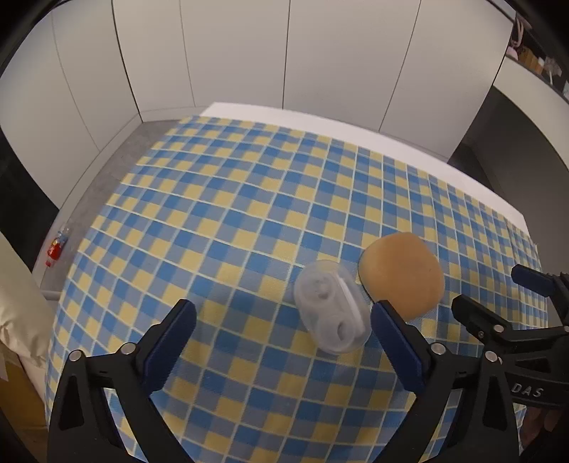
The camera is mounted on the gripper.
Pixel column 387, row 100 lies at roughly 730 millimetres from the camera.
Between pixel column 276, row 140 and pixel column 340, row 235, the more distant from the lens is pixel column 276, row 140.
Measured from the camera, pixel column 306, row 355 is 116 millimetres away.
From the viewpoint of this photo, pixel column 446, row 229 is 167 millimetres away.
